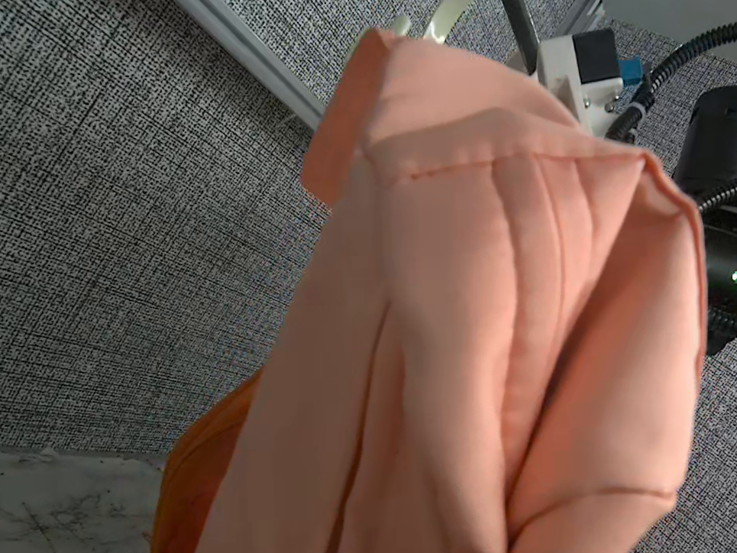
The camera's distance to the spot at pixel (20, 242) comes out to 56.3 centimeters.
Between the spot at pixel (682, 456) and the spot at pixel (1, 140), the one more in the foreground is the spot at pixel (682, 456).
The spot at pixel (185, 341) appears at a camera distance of 71.3 centimeters.
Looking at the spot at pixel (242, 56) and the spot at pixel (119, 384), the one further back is the spot at pixel (119, 384).
